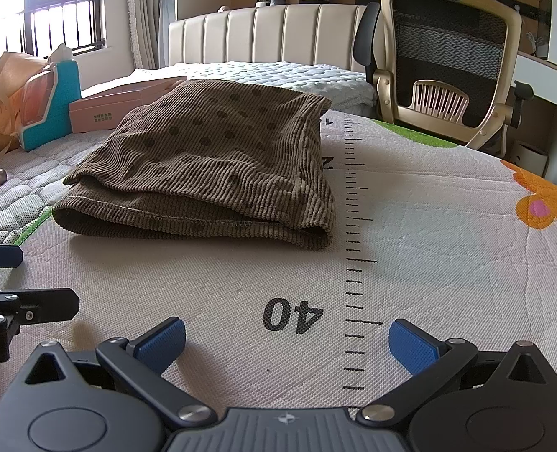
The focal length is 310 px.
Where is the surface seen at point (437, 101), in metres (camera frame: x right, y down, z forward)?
(0.519, -0.425, 0.875)

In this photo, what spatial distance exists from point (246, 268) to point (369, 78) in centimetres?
105.7

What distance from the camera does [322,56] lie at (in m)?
1.326

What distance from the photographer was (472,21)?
0.640 meters

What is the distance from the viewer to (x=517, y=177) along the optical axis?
279 millimetres

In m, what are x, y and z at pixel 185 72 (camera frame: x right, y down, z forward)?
(-0.455, -0.757, 1.342)

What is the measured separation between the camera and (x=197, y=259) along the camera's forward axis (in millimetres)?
200

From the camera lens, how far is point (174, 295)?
0.174 meters

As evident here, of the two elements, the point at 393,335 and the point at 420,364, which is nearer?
the point at 420,364

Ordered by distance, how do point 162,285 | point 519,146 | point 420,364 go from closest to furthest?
point 420,364 → point 162,285 → point 519,146

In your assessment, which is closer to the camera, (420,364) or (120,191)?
(420,364)

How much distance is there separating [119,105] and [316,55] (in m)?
1.146

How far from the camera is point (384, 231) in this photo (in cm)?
21.8

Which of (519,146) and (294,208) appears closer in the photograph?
(294,208)

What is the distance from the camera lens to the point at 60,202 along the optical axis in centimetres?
20.2

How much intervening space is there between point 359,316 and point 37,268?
0.795ft

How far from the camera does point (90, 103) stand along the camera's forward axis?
0.501 metres

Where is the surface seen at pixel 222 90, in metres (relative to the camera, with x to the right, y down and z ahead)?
(-0.058, -0.141, 0.297)

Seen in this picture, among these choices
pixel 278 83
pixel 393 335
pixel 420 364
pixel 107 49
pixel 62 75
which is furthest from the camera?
pixel 107 49

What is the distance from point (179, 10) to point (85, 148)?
195.0cm

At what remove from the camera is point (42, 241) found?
0.730ft

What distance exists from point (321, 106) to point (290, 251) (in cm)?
16.9

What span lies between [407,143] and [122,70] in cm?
282.3
